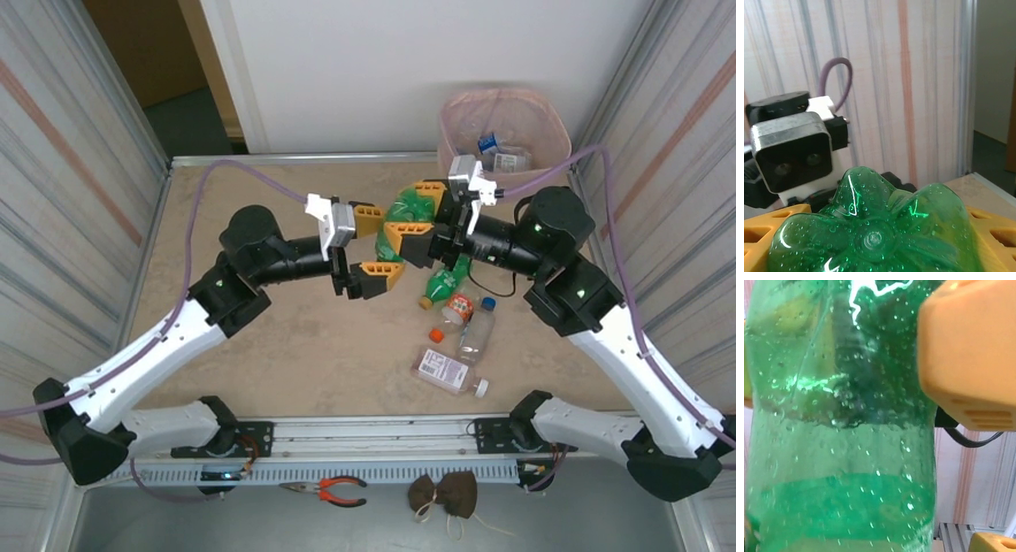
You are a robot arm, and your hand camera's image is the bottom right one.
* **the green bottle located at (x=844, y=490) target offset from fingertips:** left 3 mm; up 31 mm; back 11 mm
